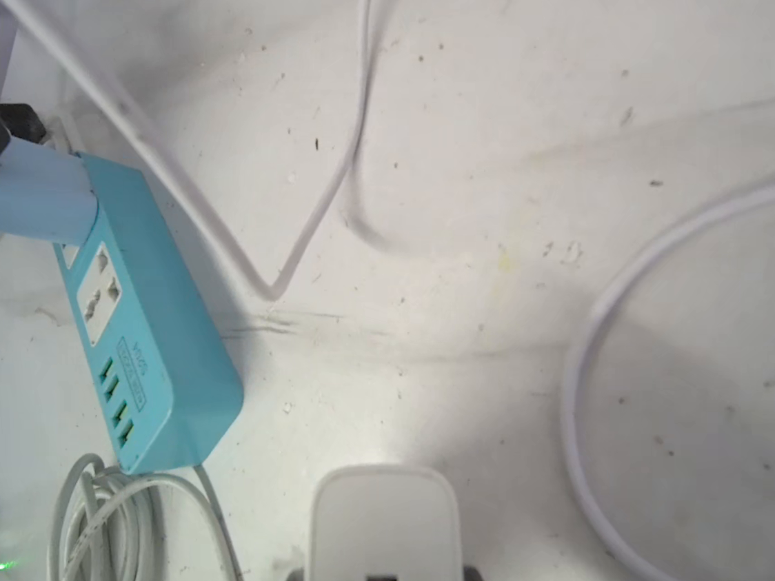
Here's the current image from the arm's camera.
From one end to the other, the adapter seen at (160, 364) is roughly 15.2 cm.
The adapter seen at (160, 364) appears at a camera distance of 17.9 cm.
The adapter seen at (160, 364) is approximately 5.8 cm in width.
